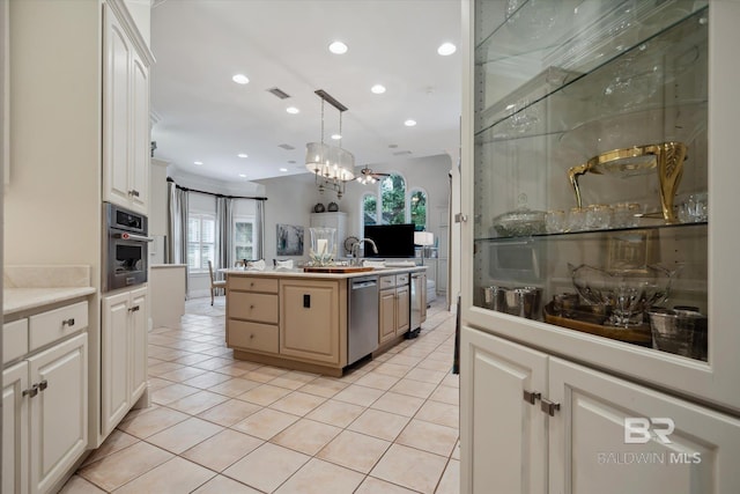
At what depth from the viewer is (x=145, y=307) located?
7.16 ft

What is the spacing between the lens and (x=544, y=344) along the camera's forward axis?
974 millimetres

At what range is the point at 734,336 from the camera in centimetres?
61

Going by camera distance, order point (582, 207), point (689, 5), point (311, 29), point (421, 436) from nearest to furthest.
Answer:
point (689, 5)
point (582, 207)
point (421, 436)
point (311, 29)

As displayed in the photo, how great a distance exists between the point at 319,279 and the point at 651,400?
2.44 metres

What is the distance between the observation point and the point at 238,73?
3604 millimetres

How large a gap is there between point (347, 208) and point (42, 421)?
9528mm

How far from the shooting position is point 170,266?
4.91 m

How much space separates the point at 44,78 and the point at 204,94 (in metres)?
2.66

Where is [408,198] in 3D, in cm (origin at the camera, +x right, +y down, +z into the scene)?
(108, -136, 980)

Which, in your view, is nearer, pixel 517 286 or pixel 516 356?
pixel 516 356

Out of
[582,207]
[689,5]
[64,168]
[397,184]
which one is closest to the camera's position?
[689,5]

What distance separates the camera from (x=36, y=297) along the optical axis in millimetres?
1276

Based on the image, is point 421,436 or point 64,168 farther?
point 421,436

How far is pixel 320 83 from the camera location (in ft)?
12.5

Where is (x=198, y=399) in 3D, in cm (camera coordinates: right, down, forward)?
(-121, 107, 246)

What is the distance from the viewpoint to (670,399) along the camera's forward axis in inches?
27.6

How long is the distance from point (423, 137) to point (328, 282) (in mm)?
3584

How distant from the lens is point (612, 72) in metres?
1.10

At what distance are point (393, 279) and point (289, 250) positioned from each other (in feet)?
22.1

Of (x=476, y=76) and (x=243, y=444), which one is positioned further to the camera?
(x=243, y=444)

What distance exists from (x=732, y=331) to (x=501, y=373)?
0.60 meters

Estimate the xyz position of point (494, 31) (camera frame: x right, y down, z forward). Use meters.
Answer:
(0.49, -0.84, 1.37)
